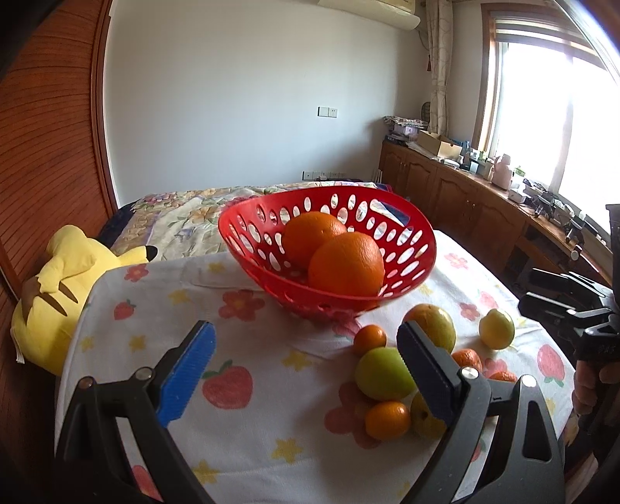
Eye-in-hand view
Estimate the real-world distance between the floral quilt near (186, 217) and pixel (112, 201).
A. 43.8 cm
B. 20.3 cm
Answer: A
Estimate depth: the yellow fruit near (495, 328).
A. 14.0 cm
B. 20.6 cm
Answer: B
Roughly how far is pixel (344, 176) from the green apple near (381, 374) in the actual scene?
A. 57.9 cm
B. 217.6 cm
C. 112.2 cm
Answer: B
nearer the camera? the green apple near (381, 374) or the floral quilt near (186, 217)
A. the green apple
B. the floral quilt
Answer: A
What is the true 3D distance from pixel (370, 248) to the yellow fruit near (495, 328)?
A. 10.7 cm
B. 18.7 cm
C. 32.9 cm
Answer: B
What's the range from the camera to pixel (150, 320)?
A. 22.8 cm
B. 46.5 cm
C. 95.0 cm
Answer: A
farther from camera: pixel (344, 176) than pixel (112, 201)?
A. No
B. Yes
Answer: B
